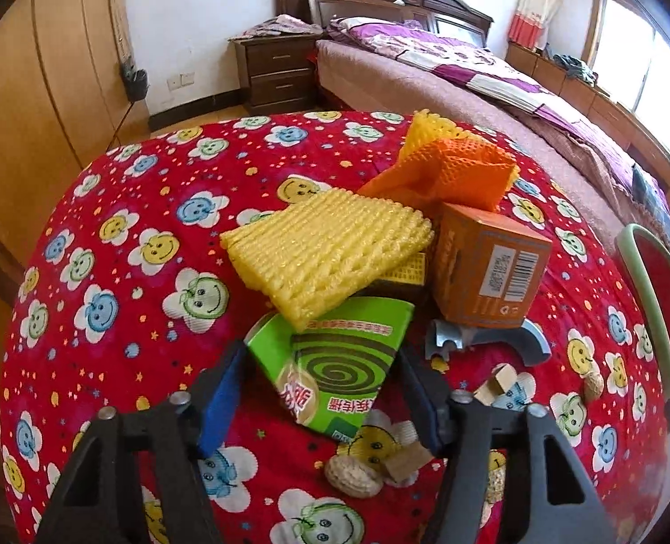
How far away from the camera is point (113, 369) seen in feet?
0.33

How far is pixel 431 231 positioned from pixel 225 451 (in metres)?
0.13

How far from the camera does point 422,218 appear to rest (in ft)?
0.39

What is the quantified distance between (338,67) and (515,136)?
0.94 meters

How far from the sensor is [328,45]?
110.3cm

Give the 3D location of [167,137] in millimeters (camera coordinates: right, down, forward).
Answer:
(-179, -146, 230)

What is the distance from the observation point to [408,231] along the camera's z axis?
11.0cm

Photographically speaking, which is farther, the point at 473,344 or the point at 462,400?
the point at 473,344

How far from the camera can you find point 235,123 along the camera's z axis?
24.0 cm

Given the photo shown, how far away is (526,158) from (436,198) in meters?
0.26

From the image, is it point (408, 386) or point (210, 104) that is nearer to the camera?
point (408, 386)

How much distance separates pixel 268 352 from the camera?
8.9 centimetres

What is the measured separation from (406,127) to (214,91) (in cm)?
172.1

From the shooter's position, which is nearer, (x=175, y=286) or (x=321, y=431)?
(x=321, y=431)

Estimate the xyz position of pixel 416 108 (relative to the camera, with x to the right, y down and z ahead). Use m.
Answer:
(0.289, -0.565, 0.800)

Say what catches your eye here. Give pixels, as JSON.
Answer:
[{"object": "yellow foam net", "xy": [327, 249]}]

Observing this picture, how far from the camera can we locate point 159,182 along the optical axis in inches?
7.32

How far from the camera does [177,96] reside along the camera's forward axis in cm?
127.0
